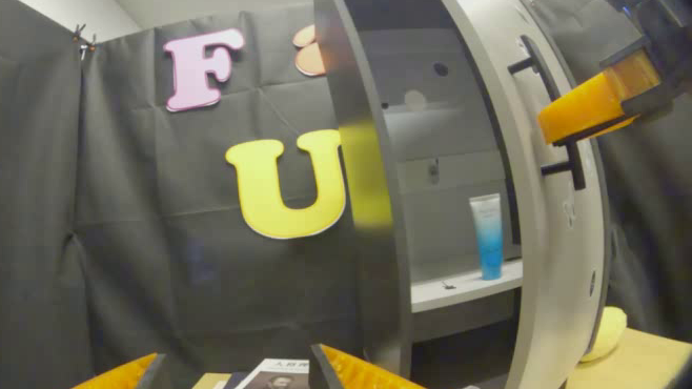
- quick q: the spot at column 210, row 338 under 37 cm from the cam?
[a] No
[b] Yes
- a
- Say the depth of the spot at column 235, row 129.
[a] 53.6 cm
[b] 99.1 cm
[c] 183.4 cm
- b
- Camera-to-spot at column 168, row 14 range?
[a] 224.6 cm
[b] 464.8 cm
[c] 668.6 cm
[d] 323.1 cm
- a
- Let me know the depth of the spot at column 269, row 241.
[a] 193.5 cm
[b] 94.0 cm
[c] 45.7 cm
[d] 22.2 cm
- b
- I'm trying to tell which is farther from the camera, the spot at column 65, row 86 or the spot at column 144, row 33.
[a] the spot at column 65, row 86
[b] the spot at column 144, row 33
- b
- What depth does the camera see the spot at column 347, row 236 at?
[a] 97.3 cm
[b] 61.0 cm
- a
